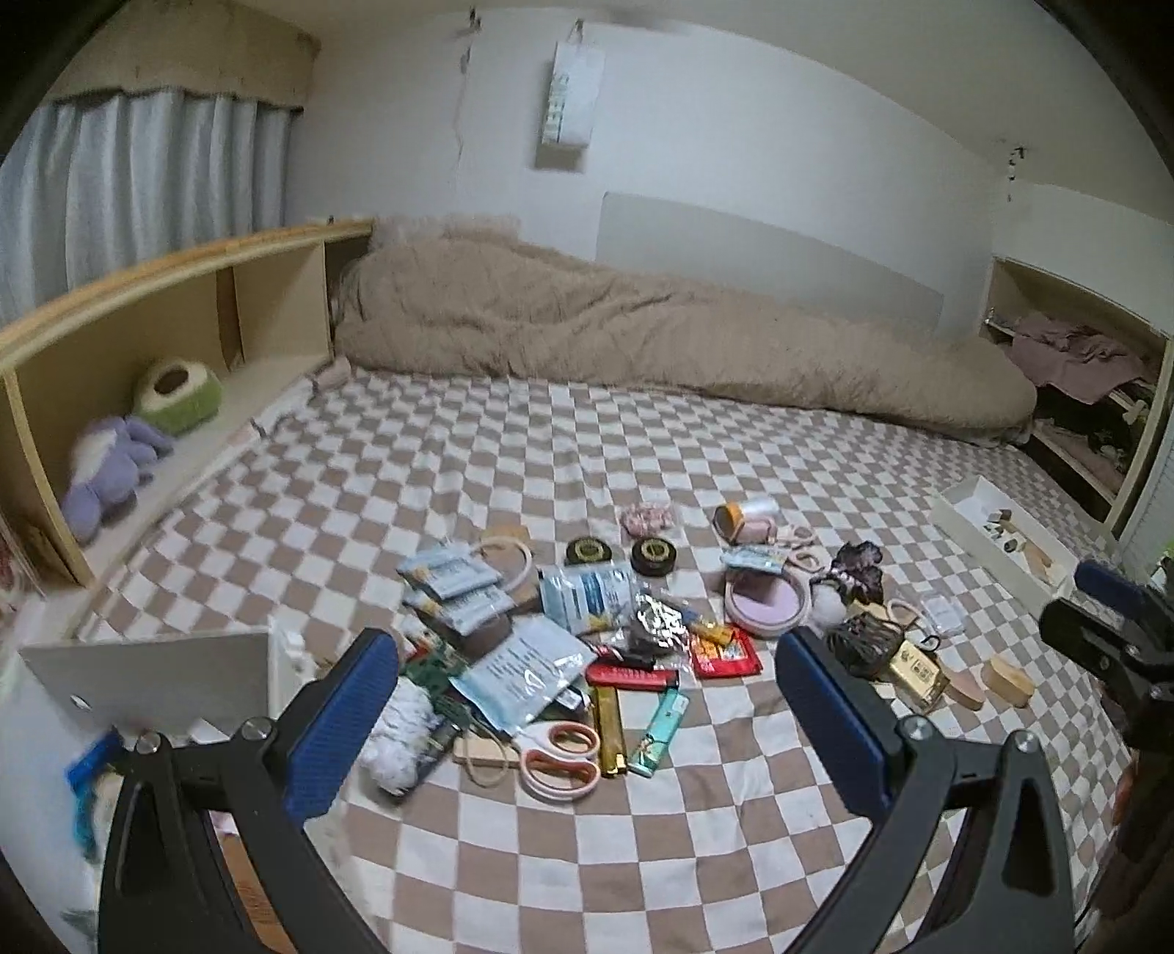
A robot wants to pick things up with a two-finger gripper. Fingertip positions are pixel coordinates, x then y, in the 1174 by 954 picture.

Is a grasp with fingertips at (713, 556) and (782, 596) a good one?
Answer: Yes

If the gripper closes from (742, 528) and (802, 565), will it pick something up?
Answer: No

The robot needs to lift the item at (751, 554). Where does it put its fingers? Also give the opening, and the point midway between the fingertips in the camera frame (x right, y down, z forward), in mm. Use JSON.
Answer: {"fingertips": [[718, 557], [779, 586]], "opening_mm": 75, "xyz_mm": [179, 73, 460]}

